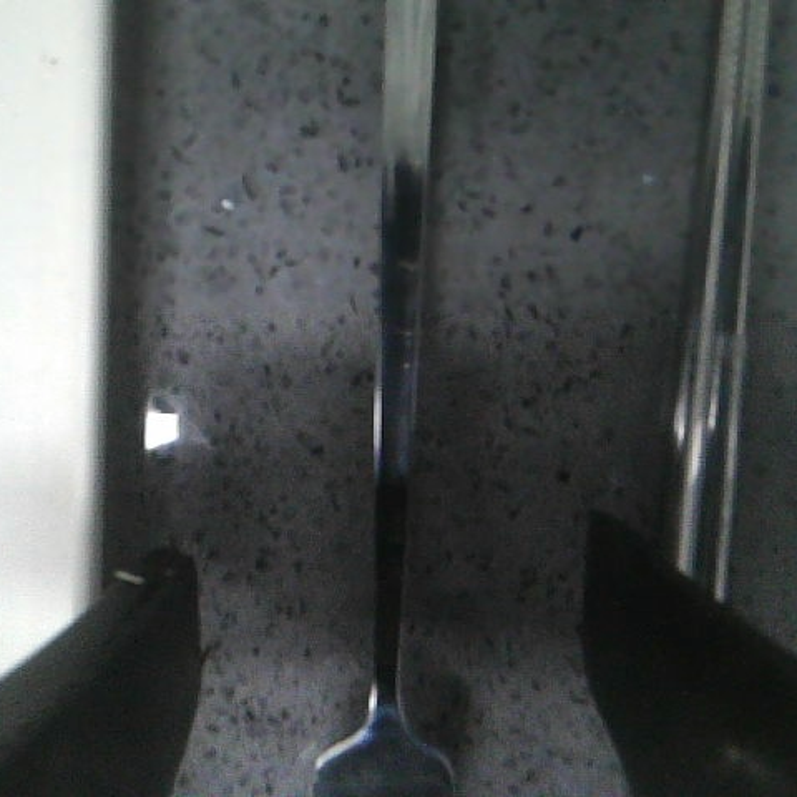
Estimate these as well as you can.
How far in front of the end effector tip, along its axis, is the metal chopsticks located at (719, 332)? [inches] 1.5 in along the approach axis.
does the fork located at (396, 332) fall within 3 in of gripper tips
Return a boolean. true
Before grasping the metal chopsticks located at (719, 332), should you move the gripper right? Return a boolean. true
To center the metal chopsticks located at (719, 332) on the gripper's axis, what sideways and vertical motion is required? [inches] It's 2.2 in to the right and 1.1 in up.
